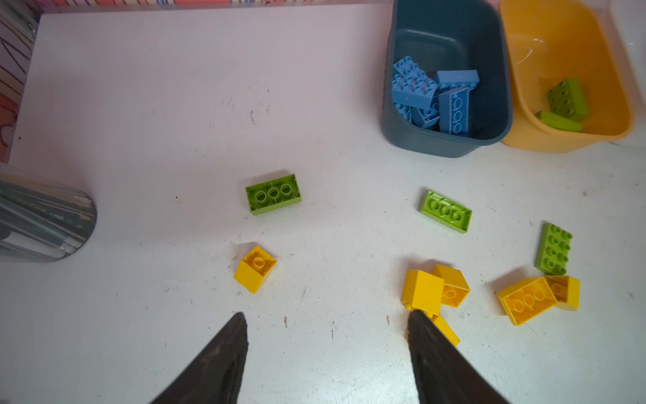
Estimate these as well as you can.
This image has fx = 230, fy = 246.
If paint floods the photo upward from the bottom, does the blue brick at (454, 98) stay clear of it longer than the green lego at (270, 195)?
yes

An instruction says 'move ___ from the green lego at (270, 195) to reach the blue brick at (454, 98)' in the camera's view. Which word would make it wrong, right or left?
left

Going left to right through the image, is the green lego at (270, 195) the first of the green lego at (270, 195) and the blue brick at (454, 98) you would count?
yes

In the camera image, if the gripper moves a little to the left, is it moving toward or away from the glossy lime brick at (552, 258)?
away from

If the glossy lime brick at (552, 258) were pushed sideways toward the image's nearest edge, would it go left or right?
right

